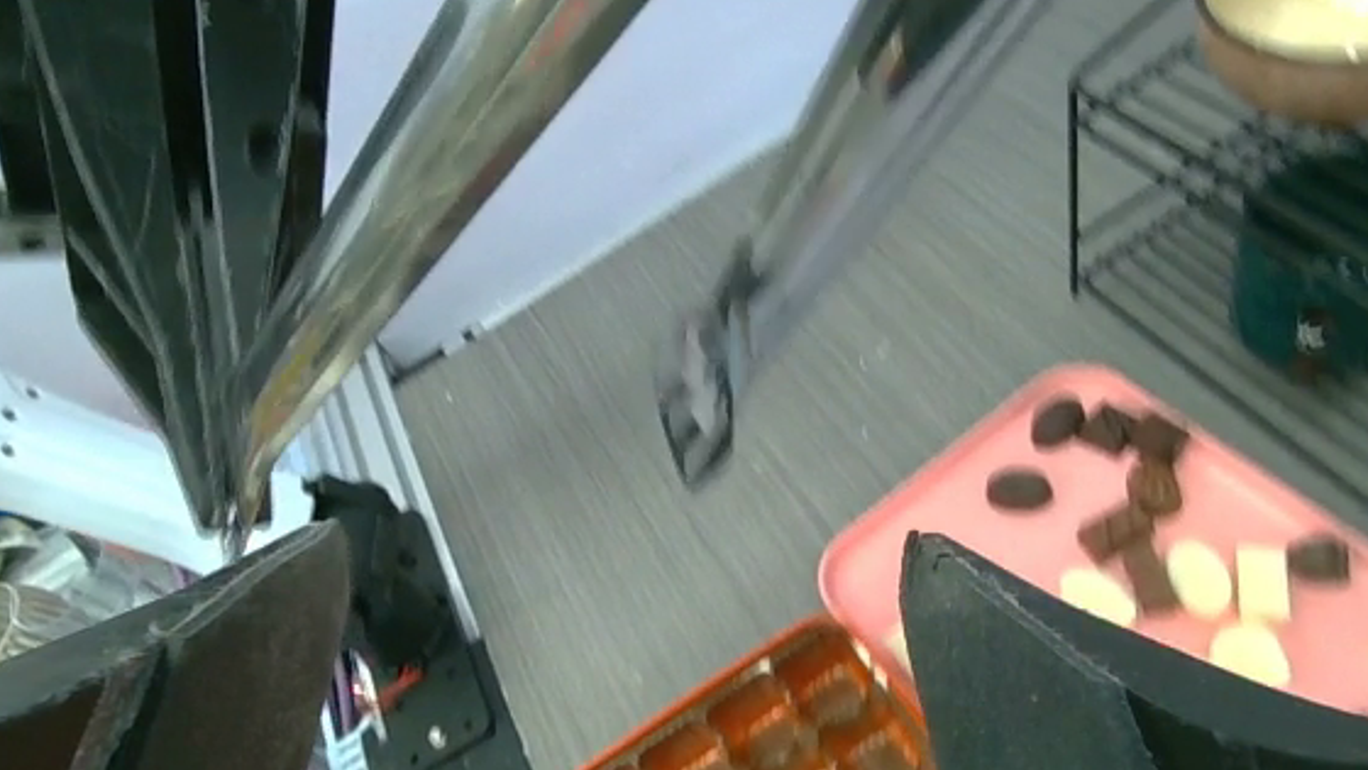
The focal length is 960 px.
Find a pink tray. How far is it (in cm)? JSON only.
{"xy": [1237, 504], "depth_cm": 50.3}
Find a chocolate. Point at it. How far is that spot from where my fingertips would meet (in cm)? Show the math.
Where the fingertips would meet: pixel (618, 547), depth ~ 14.9 cm
Chocolate: pixel (1019, 492), depth ~ 54.8 cm
Forward = object depth - fingertip depth = 54.8 - 14.9 = 39.9 cm
Right of the fingertips ~ 22.3 cm
Down from the fingertips ~ 1.7 cm
Distance = sqrt(forward**2 + right**2 + down**2) = sqrt(39.9**2 + 22.3**2 + 1.7**2) = 45.7 cm
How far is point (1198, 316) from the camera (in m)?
0.57
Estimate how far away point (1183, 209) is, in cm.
61.0
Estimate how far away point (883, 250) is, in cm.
69.7
